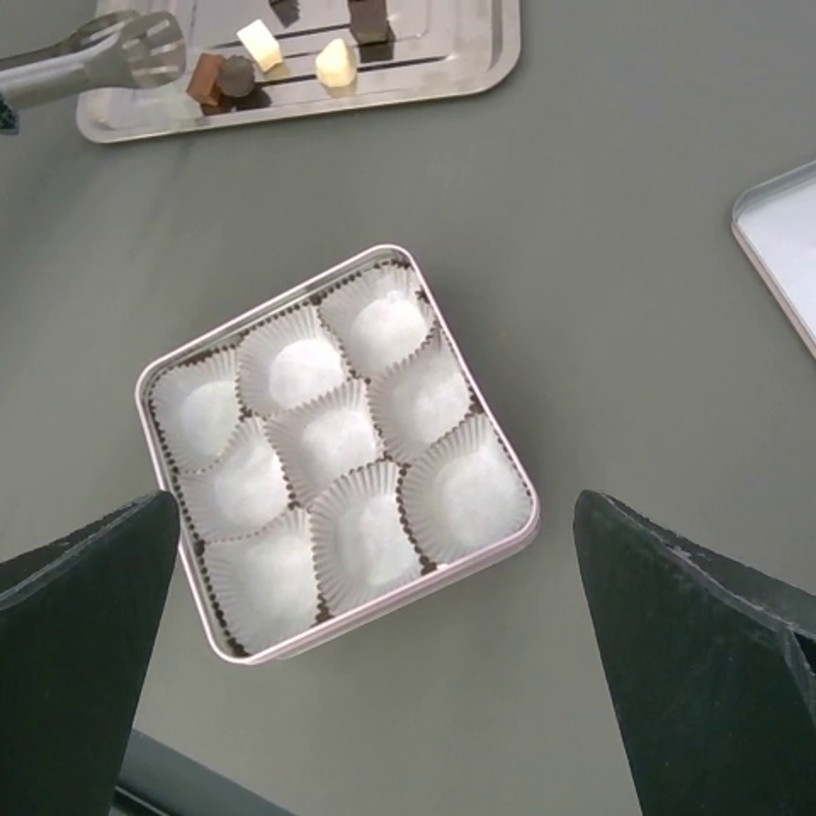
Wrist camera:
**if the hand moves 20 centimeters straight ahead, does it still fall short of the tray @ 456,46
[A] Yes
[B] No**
[A]

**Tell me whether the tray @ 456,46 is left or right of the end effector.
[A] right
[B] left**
[A]

